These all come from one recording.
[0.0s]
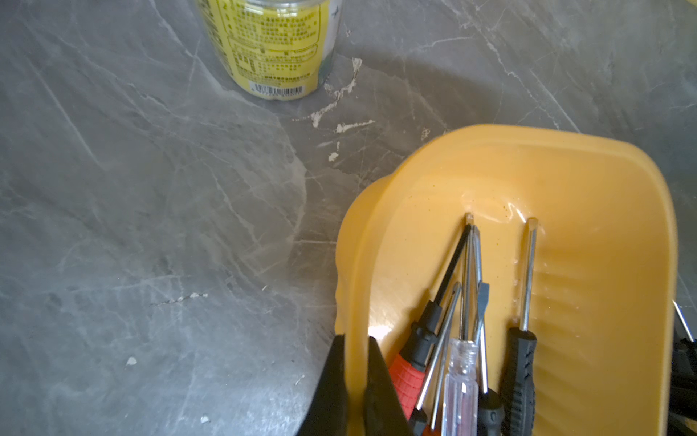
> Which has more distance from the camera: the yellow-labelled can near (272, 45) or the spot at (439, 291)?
spot at (439, 291)
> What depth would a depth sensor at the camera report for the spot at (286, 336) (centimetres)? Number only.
14.6
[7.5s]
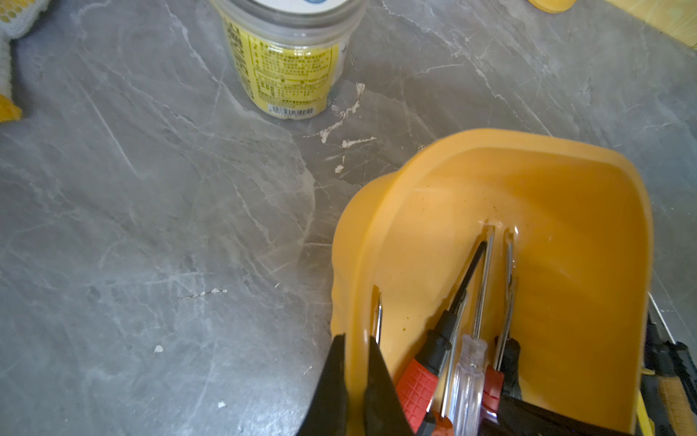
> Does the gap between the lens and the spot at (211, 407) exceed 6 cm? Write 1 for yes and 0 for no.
1
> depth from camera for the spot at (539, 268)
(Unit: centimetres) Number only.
17.8
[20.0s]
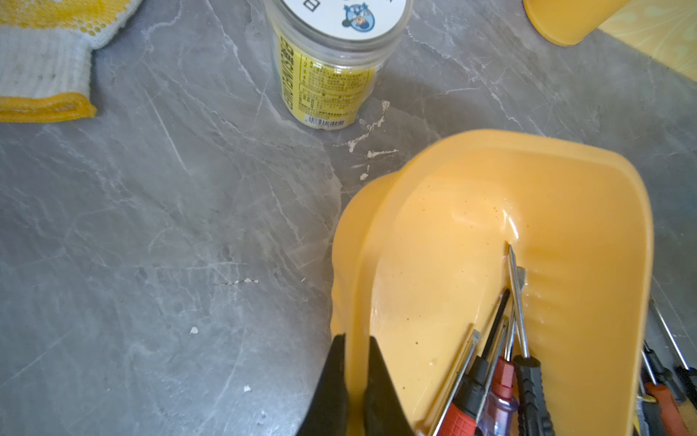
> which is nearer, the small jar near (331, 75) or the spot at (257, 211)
small jar near (331, 75)
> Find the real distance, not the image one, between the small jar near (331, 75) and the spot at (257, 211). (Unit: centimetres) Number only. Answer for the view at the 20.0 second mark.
9.8
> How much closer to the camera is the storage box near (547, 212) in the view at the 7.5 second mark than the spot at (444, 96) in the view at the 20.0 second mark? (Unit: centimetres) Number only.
6.7
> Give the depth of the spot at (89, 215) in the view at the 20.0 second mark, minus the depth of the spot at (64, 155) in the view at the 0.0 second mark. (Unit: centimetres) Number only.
2.3
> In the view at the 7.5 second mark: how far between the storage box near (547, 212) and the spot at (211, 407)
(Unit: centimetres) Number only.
24.6
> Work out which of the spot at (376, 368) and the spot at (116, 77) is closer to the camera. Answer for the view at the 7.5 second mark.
spot at (376, 368)
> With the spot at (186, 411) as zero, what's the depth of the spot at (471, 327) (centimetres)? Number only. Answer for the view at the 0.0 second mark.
3.4
